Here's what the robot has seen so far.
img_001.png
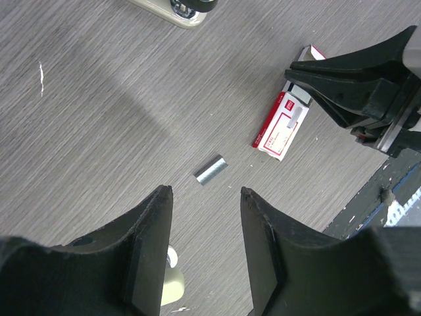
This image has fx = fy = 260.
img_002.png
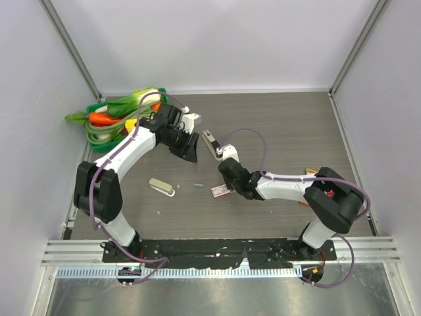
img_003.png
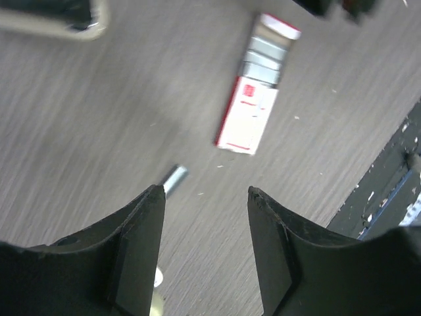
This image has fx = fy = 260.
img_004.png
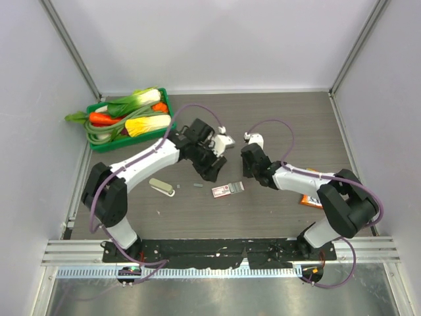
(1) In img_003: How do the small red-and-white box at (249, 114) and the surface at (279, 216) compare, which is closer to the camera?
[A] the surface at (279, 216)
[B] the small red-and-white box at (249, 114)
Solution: [A] the surface at (279, 216)
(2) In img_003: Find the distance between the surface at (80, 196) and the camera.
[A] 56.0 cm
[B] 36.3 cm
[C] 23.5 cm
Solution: [C] 23.5 cm
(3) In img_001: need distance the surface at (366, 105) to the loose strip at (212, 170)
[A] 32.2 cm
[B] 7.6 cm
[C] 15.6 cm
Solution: [C] 15.6 cm
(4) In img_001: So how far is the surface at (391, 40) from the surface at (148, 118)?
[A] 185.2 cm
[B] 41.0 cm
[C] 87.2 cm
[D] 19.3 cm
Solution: [D] 19.3 cm
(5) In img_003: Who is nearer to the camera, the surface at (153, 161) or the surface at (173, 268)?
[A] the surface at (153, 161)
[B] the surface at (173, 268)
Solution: [A] the surface at (153, 161)
